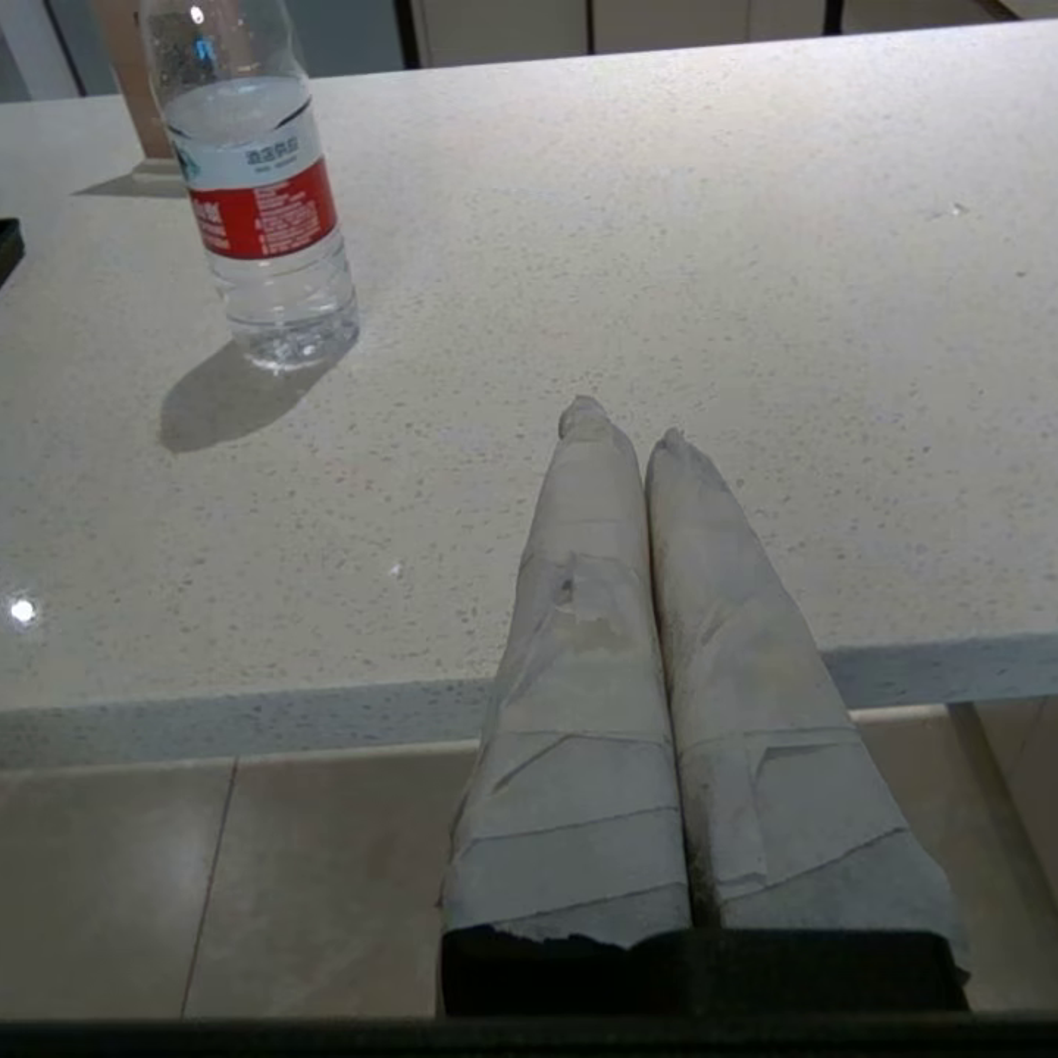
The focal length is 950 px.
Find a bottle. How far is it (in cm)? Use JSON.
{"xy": [219, 41], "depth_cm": 37.0}
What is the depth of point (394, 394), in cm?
44.8
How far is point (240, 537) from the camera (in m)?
0.386
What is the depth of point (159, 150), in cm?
63.5
